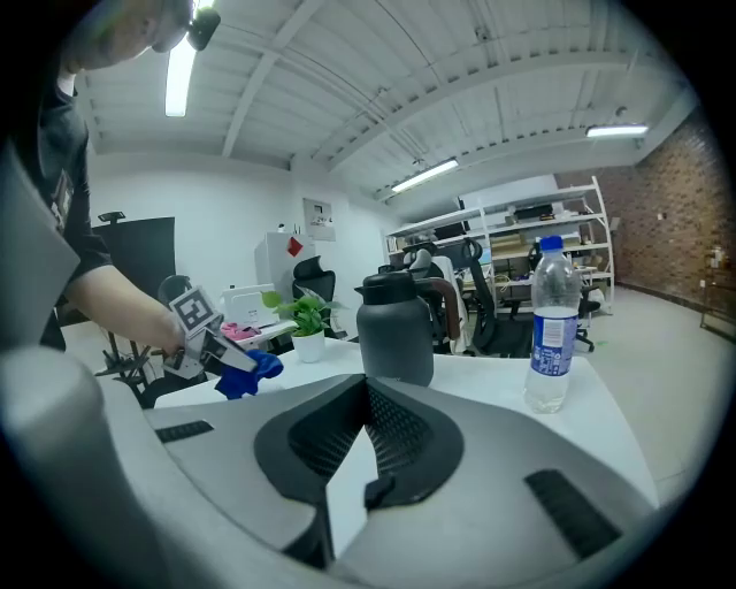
- far object the spot at (254, 374) vs the spot at (508, 163): The spot at (508, 163)
- the spot at (322, 226) z-depth: 2.37 m
- the cloth located at (246, 377) depth value: 0.25 m
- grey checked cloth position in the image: No grey checked cloth visible
